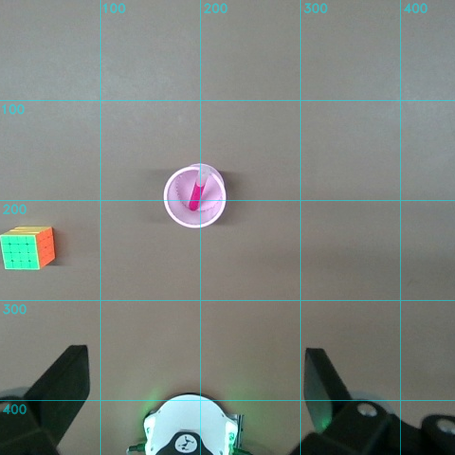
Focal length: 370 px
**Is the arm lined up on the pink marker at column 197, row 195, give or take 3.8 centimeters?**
No.

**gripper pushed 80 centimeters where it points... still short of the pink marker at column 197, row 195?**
No.

